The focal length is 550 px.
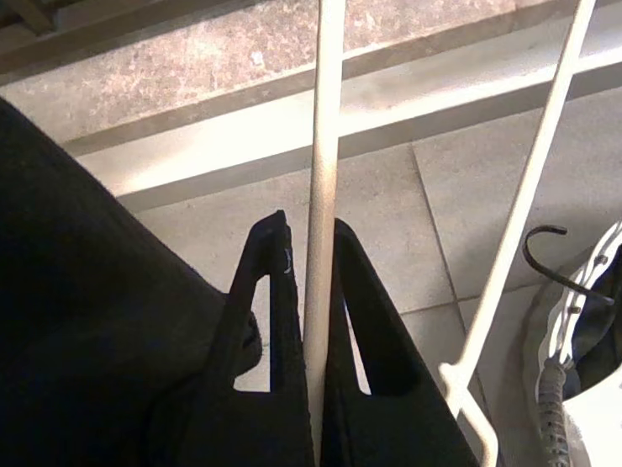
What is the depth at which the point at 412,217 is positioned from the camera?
2.526ft

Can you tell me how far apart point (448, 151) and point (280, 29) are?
0.33 metres

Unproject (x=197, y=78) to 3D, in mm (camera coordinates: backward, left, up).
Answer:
(-560, 118, 158)

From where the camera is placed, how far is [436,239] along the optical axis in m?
0.76

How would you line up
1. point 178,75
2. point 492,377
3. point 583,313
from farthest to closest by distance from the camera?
point 492,377 → point 178,75 → point 583,313

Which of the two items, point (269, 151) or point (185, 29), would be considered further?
point (269, 151)

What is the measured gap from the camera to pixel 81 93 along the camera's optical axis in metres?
0.57

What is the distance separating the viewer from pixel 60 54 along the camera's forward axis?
0.55m

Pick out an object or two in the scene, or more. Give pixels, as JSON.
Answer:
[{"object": "wire", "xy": [325, 112]}]

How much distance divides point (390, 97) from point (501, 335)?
0.33m

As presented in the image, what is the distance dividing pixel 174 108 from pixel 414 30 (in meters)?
0.25

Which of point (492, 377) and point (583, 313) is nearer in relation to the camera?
point (583, 313)

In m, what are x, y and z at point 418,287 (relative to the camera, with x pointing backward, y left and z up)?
(-0.750, -0.140, -0.072)

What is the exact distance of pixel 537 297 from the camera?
0.73 meters

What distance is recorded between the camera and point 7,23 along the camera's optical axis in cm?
53.0

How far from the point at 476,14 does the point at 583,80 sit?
274 millimetres

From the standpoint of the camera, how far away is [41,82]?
573 mm

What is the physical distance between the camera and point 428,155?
78.4 centimetres
